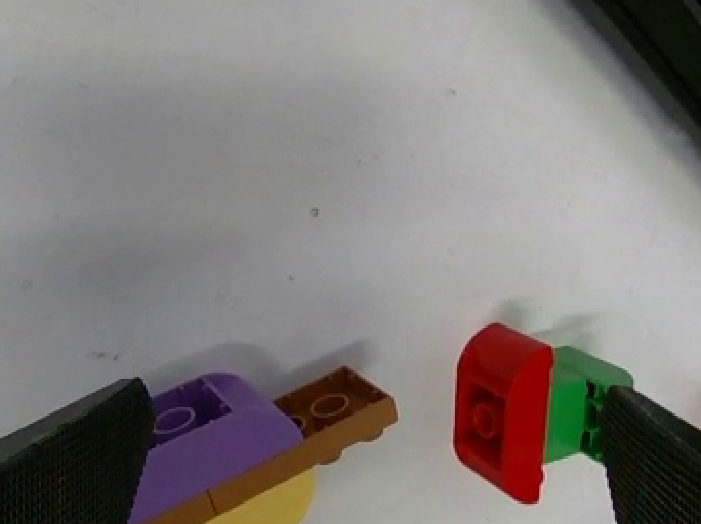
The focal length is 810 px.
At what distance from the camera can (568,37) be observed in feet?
0.97

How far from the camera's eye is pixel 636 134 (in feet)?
1.06

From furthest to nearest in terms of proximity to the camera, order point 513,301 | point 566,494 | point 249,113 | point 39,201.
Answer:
point 566,494
point 513,301
point 249,113
point 39,201

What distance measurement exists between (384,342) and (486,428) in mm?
50

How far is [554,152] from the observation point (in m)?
0.30

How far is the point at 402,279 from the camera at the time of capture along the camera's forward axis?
0.28 metres

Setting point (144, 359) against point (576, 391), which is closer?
point (144, 359)

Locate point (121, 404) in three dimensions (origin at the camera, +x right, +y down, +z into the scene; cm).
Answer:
(-3.9, 2.5, 13.9)

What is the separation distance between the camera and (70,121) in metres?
0.22

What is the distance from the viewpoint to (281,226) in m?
0.26

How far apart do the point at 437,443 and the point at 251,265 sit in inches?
4.26

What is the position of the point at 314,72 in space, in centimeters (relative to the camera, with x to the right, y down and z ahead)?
(-1.1, -5.8, 25.0)

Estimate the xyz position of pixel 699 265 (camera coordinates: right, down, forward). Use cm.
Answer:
(16.2, 0.1, 36.1)

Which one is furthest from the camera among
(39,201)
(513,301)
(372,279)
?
(513,301)

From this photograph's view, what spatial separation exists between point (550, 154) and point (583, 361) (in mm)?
81

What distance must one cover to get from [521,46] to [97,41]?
0.14m

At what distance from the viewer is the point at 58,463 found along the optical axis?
114 mm

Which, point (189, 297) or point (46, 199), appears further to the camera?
point (189, 297)

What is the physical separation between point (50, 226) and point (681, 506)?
17.8 centimetres

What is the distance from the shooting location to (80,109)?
220 mm

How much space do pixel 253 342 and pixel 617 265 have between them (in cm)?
16.4

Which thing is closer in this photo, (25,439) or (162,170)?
(25,439)

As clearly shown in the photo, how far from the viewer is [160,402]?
0.24 meters
